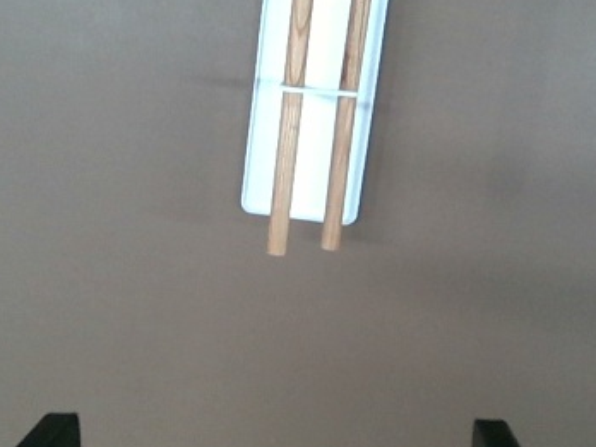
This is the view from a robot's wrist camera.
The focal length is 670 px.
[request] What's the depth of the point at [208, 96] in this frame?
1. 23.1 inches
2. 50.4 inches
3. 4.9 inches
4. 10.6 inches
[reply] 1. 23.1 inches
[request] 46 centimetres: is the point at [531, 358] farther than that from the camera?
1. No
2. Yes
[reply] 2. Yes
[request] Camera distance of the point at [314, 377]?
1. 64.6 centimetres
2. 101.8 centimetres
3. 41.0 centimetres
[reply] 1. 64.6 centimetres
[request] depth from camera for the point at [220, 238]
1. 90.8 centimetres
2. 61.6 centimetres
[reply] 2. 61.6 centimetres
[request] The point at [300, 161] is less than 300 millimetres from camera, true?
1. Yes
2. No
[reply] 2. No
